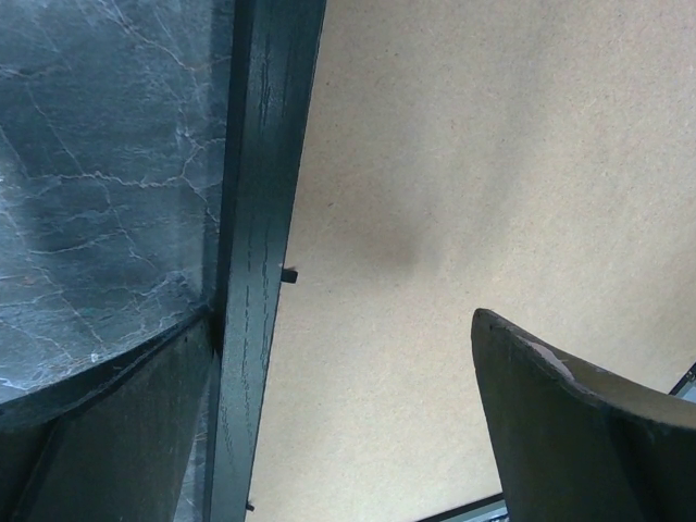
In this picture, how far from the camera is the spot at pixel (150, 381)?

10.0 centimeters.

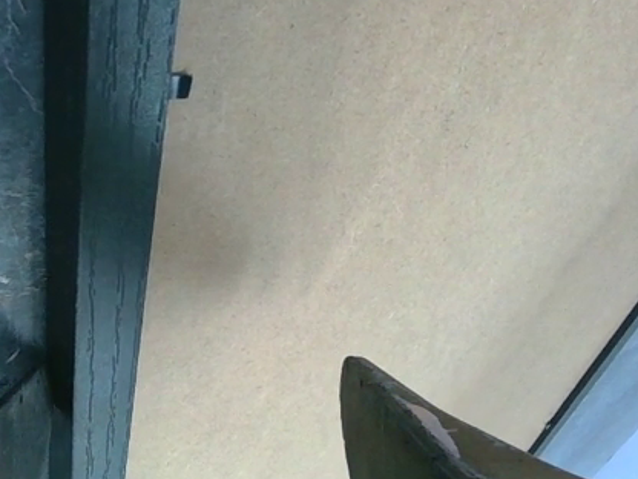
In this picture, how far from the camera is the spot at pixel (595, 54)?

19.9 centimeters.

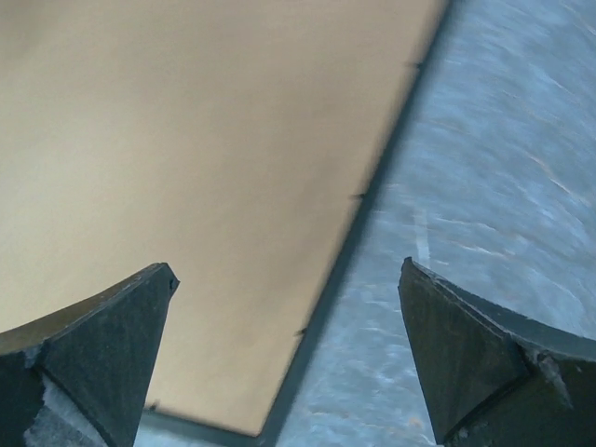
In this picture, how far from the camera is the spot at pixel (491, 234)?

36.9 centimeters.

